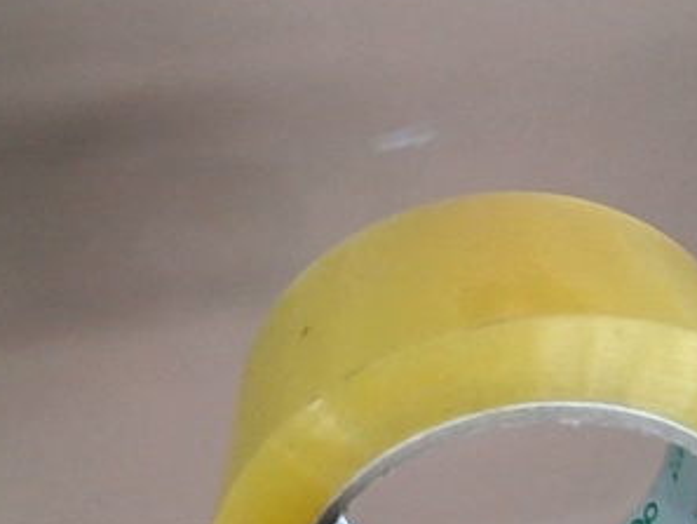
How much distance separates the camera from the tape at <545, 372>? 0.12 m
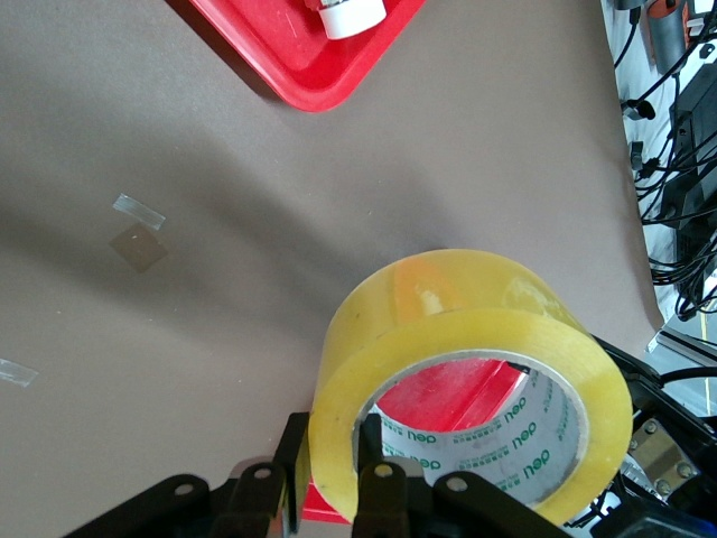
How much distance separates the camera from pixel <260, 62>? 0.26 m
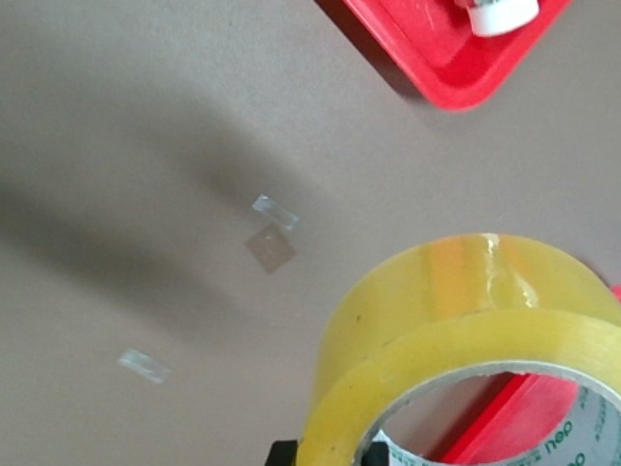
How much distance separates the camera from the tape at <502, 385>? 0.48 m
